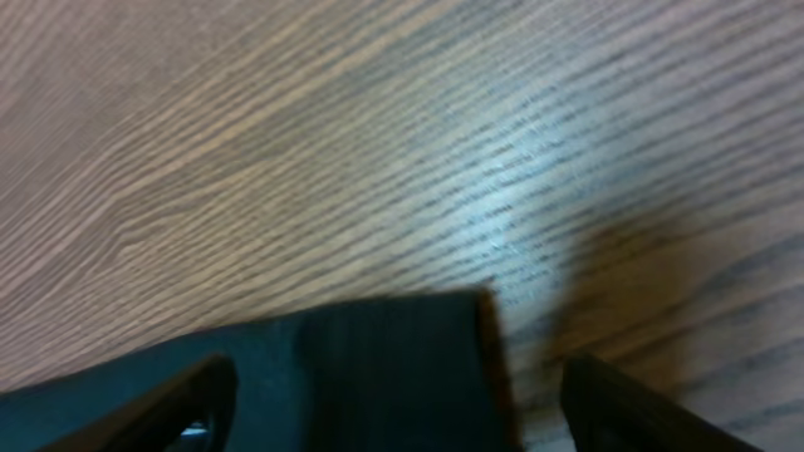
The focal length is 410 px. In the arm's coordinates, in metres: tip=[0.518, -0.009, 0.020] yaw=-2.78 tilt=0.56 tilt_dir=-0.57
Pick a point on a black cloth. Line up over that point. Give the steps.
Black cloth: at (361, 369)
Going straight down, the gripper lands at: (429, 344)
Gap right in the image ≈ -0.023 m
Gap up in the image ≈ -0.010 m
Image right, in the arm's axes = (cos(yaw), sin(yaw)) = (cos(-2.78), sin(-2.78)) = (-0.935, -0.354)
Image up, in the arm's axes = (-sin(yaw), cos(yaw)) = (0.354, -0.935)
Move = gap right * image right + gap up * image up = -0.023 * (-0.935, -0.354) + (-0.010) * (0.354, -0.935) = (0.018, 0.017) m
New position = tip + move = (0.518, -0.009) + (0.018, 0.017) = (0.536, 0.008) m
Distance to move = sqrt(0.018^2 + 0.017^2) = 0.025 m
Already lined up (within 0.02 m)? 0.025 >= 0.02, so no
